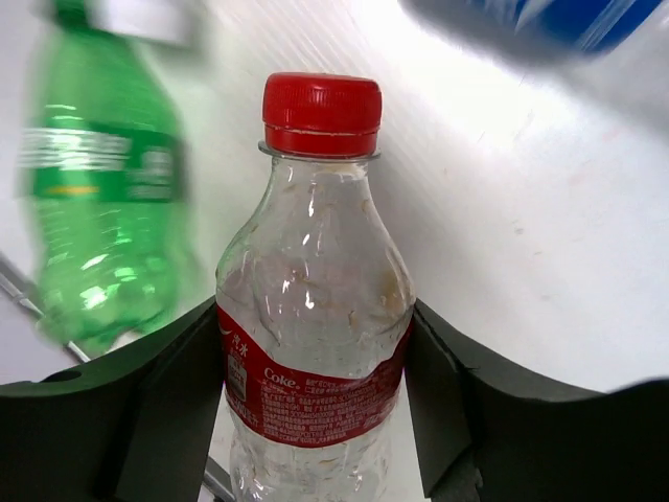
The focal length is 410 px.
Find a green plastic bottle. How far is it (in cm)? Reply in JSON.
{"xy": [102, 149], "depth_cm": 15.6}
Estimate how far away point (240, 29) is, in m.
0.173
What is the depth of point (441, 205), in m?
0.185
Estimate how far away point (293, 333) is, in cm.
10.2
